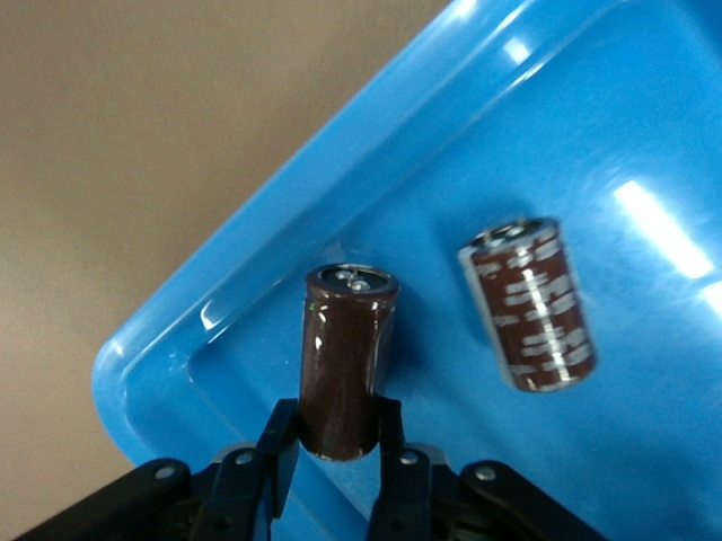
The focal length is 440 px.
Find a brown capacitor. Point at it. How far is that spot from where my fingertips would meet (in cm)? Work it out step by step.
Where the fingertips would meet: pixel (337, 440), depth ≈ 16.4 cm
Brown capacitor: pixel (348, 361), depth ≈ 13.3 cm
Ahead = object depth - fingertip depth = 13.3 - 16.4 = -3.1 cm
Right of the fingertips ≈ 0.5 cm
Down from the fingertips ≈ -3.6 cm
Straight-line distance = √(ahead² + right² + down²) = √((-3.1)² + 0.5² + (-3.6)²) = 4.8 cm
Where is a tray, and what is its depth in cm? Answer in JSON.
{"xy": [227, 306], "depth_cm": 16.2}
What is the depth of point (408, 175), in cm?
14.3
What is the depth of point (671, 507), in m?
0.160
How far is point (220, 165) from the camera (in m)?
0.162
